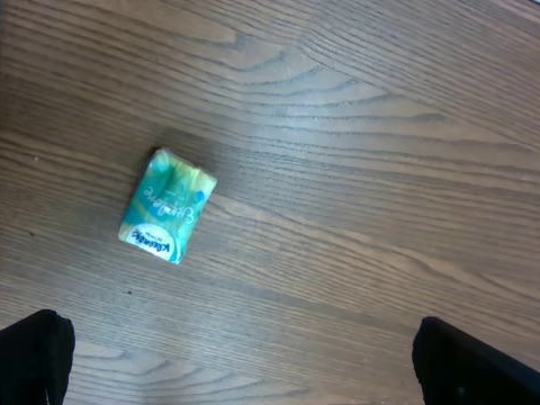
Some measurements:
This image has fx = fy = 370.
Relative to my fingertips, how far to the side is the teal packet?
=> Left by 0.045m.
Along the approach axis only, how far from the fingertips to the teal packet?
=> ~0.171m.
